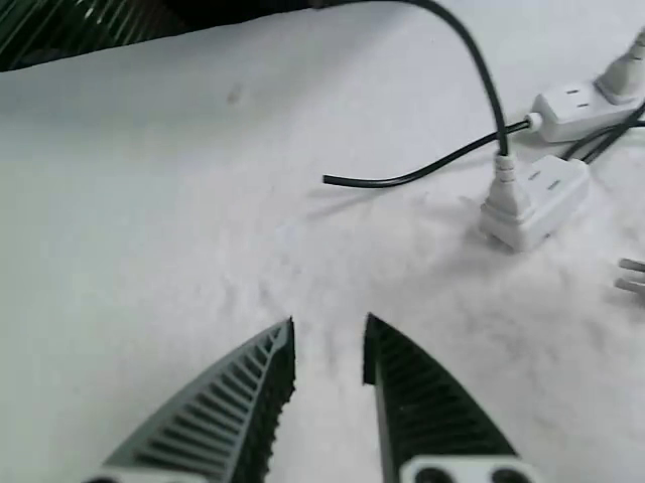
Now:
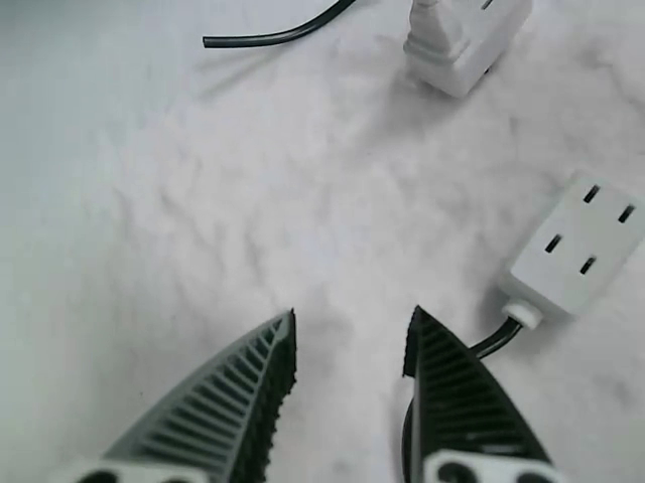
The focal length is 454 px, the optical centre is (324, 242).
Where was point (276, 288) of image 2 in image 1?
[344, 382]
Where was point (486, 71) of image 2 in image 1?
[546, 236]
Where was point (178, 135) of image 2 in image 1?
[285, 244]
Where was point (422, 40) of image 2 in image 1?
[497, 205]
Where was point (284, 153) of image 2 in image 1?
[368, 272]
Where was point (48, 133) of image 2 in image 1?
[183, 226]
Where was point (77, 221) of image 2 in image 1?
[190, 297]
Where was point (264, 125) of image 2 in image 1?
[355, 247]
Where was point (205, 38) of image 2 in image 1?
[325, 176]
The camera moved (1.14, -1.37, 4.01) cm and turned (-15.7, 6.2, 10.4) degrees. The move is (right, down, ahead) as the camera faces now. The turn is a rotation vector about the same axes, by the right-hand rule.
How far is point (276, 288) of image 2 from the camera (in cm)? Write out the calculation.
Same point in image 1: (344, 382)
Lens distortion: small
Corrected for the turn = (344, 382) rotated by (15.7, -6.2, -10.4) degrees = (308, 253)
Disparity in y = 253 - 288 = -35 px
Pixels from centre = 253 - 242 = 11 px
Depth = (focal length × move down - pixels from centre × move ahead) / disparity = (454 × (-1.37) - 11 × 4.01) / (-35) = (-621.98 - 44.11) / (-35) = -666.09 / (-35) = 19.0 cm
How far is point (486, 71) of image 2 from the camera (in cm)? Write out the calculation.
Same point in image 1: (546, 236)
Lens distortion: small
Corrected for the turn = (546, 236) rotated by (15.7, -6.2, -10.4) degrees = (482, 75)
Disparity in x = 482 - 486 = -4 px, too small to triangulate
Depth by eye ≈ 19.1 cm
